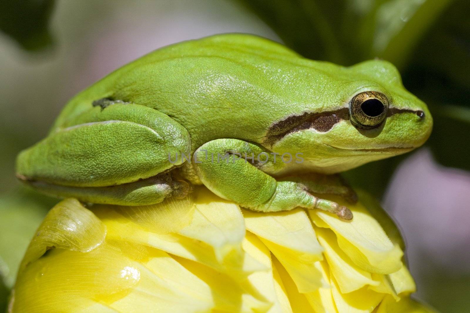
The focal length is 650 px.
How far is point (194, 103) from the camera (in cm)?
6.4
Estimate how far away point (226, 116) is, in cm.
6.4
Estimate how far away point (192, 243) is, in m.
0.06
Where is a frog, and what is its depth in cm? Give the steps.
Location: (227, 129)
Opposite edges: (18, 154), (427, 112)
Size in the image = √((427 - 18)² + (154 - 112)²) = 411 px
Physical size ≈ 4.1 cm
Depth = focal length × physical size / size in the image = 650 × 4.1 / 411 = 6.5 cm
